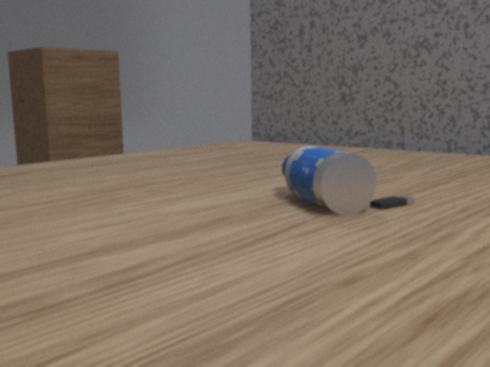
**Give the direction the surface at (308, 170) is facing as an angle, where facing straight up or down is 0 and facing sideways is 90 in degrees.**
68

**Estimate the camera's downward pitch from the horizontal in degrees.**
9

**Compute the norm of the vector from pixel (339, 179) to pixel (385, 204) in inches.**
2.2

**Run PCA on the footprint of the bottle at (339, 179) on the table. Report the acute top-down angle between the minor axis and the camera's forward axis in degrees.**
72

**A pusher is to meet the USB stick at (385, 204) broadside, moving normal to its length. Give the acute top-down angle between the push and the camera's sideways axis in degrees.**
58

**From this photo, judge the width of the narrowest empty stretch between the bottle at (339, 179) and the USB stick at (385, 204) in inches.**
0.4

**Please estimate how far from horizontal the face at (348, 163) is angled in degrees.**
90

